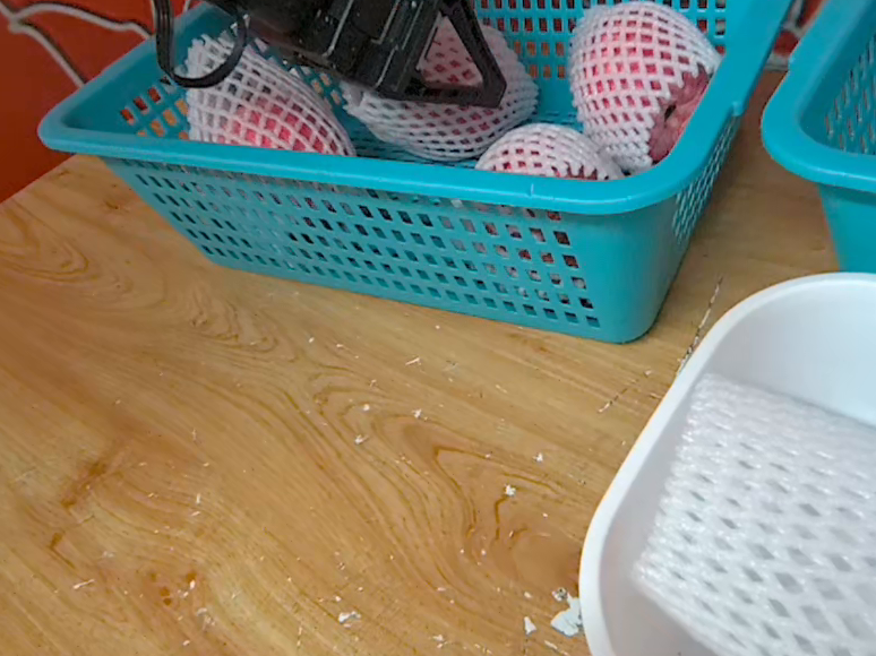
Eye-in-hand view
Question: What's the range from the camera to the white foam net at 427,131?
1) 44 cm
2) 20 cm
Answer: 1

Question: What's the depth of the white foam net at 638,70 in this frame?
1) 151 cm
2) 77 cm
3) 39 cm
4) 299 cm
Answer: 3

